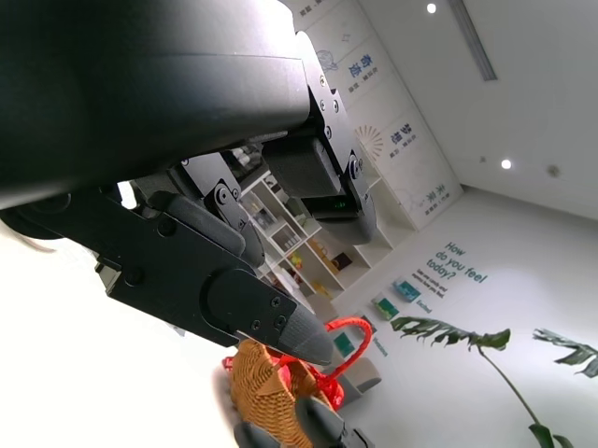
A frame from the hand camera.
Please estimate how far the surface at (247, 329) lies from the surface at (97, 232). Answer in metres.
roughly 0.05 metres
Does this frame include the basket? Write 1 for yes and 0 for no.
1
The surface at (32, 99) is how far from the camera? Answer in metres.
roughly 0.05 metres
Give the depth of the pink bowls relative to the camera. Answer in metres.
not in view
